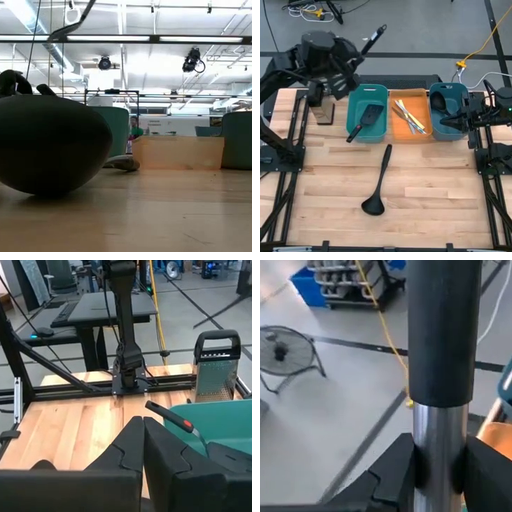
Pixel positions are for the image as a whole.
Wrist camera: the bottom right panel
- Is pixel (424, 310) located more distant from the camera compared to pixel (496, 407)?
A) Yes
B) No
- B
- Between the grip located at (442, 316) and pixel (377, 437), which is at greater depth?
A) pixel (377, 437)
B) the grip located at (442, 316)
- A
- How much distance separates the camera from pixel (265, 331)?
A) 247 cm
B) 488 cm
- A
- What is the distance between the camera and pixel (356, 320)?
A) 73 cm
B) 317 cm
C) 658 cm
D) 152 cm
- B
